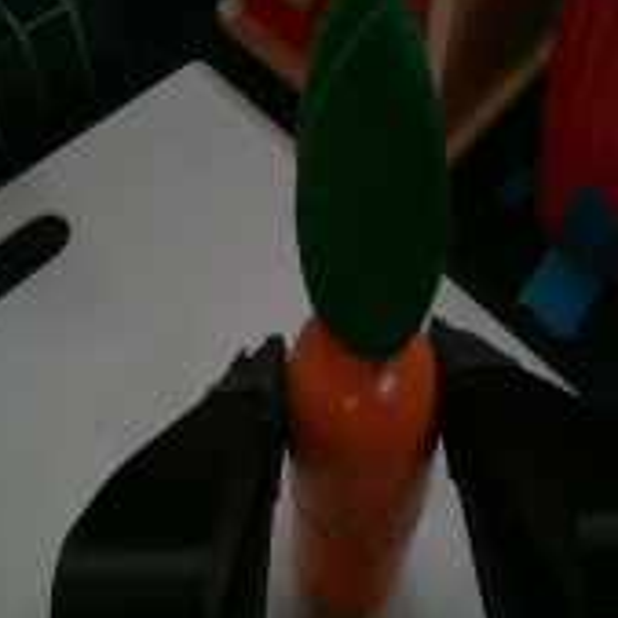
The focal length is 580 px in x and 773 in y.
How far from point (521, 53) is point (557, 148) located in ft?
0.27

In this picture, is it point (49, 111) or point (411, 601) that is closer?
point (411, 601)

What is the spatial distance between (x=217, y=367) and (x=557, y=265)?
15.4 centimetres

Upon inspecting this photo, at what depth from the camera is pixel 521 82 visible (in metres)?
0.30

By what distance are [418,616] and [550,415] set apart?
0.10 meters

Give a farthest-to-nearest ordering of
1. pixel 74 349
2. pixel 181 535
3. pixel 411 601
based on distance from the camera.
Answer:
pixel 74 349 > pixel 411 601 > pixel 181 535

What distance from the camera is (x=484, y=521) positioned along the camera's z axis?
0.11 meters

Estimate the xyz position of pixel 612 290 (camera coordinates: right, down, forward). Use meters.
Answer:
(0.134, -0.006, 0.247)

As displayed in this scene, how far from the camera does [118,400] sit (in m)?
0.22

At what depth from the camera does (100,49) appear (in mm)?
289

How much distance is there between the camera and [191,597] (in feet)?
0.23

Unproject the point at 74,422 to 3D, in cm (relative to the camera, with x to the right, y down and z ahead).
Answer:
(-8.5, 3.1, 21.3)

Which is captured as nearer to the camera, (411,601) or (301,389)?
(301,389)

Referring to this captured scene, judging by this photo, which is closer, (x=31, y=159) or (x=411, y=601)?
(x=411, y=601)

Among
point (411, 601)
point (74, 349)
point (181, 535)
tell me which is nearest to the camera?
point (181, 535)

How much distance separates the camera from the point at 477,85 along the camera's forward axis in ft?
0.90

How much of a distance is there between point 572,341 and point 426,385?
0.472 feet

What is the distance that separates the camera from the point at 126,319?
236 mm

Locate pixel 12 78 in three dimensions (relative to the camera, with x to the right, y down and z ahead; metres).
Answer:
(-0.134, -0.078, 0.263)

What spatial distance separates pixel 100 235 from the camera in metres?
0.26

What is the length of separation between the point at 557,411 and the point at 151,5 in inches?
12.92

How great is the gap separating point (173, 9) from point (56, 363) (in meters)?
0.20

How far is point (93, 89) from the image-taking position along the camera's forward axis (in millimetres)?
297
